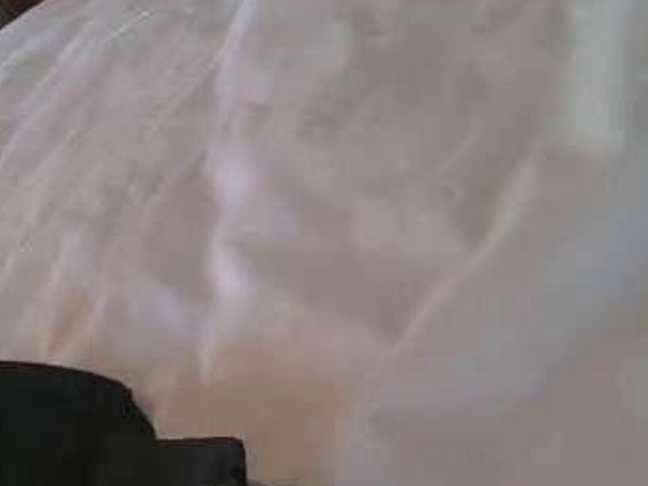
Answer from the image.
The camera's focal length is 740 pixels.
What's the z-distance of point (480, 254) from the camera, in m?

0.313 meters.

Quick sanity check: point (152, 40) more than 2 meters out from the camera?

No.

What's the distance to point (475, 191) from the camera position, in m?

0.347 meters.

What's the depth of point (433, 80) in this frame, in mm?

435 millimeters.

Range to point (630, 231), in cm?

28.5 centimeters.

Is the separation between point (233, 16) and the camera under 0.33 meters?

No.

